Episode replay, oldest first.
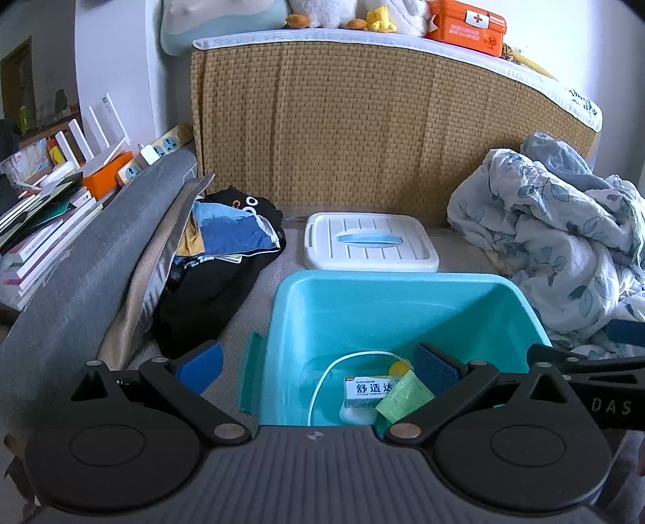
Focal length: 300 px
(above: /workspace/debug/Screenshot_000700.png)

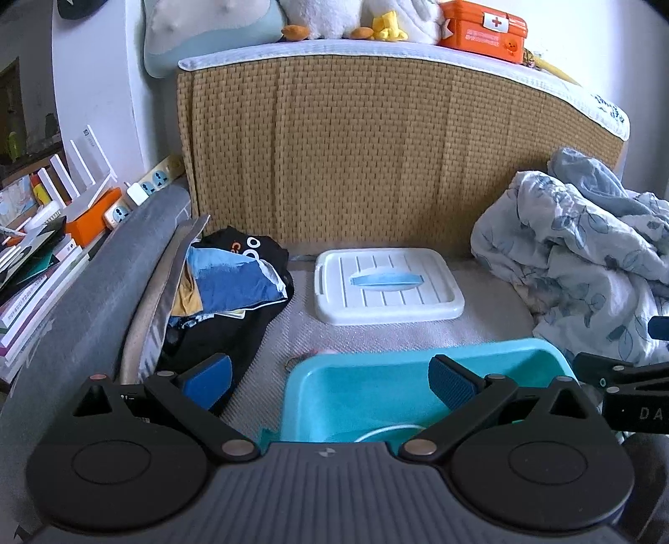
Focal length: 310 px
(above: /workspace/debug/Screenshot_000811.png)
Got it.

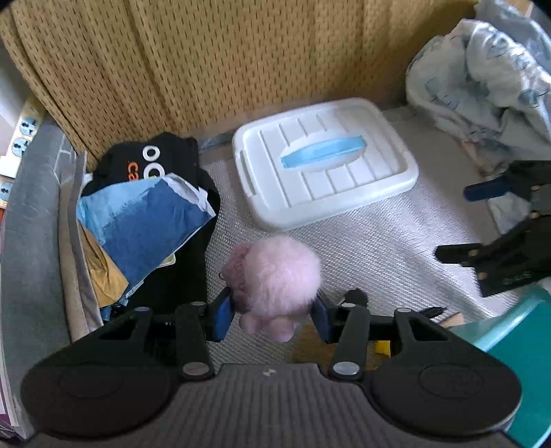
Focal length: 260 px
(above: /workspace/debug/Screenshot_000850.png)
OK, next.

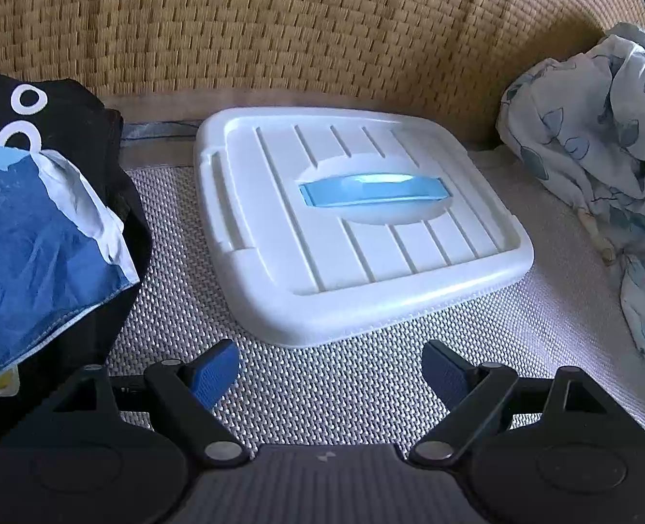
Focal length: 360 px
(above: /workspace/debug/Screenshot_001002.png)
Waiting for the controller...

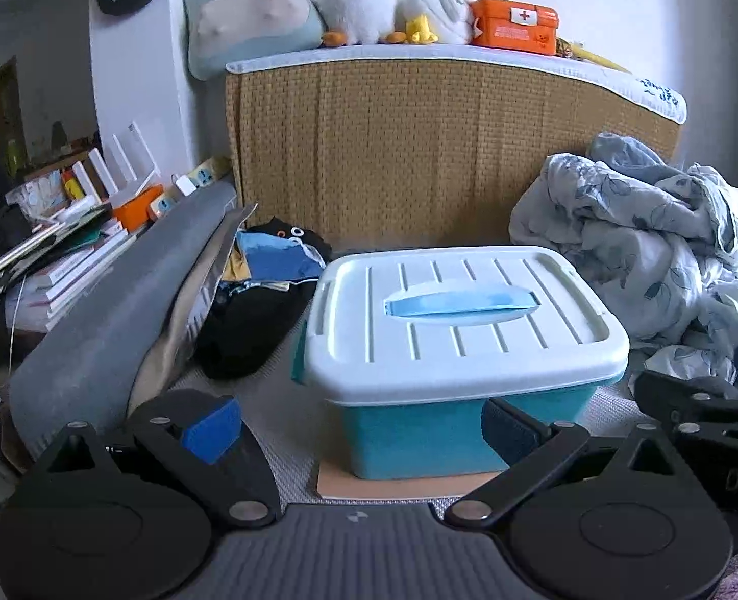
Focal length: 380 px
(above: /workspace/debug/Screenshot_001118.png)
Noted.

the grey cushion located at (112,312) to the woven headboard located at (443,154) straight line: 67.8cm.
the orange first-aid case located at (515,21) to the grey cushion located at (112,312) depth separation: 27.5cm.
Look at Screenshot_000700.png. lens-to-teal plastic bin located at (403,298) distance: 30.2cm.
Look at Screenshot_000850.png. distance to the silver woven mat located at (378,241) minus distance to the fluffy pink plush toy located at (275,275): 19.8cm.
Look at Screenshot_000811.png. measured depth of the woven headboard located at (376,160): 58.0cm.
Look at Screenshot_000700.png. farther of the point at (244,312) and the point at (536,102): The point at (536,102).
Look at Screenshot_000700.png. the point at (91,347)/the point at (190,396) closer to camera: The point at (190,396).
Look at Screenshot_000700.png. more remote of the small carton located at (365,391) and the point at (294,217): The point at (294,217).
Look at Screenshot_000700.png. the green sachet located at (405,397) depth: 29.4cm.
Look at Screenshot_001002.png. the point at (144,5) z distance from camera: 19.1cm.
